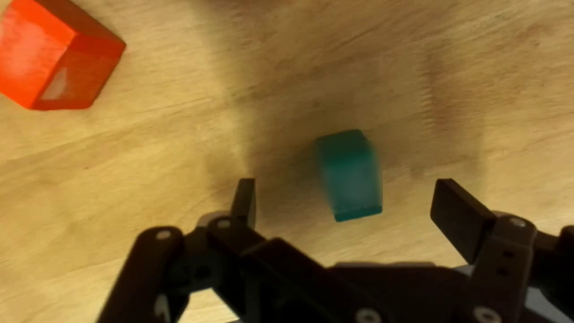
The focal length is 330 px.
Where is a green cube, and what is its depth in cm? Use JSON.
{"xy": [347, 158], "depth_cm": 14.8}
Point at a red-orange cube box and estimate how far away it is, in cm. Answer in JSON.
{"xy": [60, 50], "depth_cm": 12.8}
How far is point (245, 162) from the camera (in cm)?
18.2
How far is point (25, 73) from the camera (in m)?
0.130
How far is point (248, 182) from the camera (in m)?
0.147
